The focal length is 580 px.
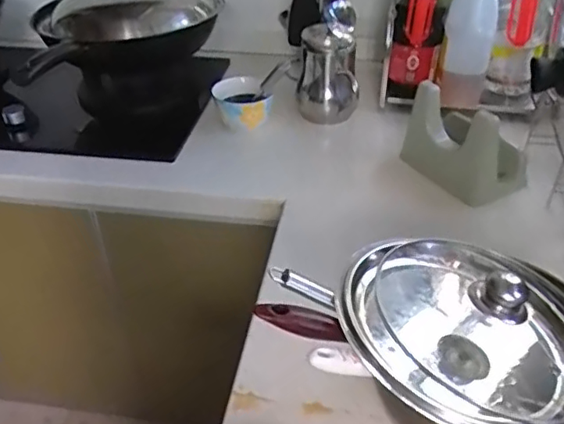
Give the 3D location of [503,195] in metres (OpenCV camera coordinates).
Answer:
(0.336, -0.024, 0.880)

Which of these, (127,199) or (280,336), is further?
(127,199)

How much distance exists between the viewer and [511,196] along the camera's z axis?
2.884ft

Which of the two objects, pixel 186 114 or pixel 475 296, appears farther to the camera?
pixel 186 114

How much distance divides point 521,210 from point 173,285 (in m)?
0.837

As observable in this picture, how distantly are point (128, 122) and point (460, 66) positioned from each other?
0.634 meters

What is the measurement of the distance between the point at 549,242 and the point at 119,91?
0.777 meters

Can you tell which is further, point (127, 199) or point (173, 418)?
point (173, 418)

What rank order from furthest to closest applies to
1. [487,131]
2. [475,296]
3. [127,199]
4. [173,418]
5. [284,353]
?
[173,418]
[127,199]
[487,131]
[284,353]
[475,296]

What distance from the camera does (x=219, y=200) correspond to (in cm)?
92.9

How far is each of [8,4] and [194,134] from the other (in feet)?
1.599

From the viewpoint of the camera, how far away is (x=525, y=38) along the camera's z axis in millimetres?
1031

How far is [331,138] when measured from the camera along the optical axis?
110.7 cm

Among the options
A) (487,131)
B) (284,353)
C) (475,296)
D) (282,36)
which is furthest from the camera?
(282,36)

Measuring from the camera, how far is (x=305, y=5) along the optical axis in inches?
45.66

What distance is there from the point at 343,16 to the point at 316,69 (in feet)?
0.509

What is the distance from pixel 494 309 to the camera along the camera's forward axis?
1.725 feet

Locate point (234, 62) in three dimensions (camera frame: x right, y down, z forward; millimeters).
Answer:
(-106, -336, 1301)

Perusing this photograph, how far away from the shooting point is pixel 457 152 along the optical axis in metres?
0.880

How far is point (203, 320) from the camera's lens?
1.435 m

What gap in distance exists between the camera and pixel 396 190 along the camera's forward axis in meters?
0.933

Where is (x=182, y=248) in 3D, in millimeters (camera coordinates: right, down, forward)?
(-227, 83, 1318)

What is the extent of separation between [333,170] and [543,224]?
1.341 ft
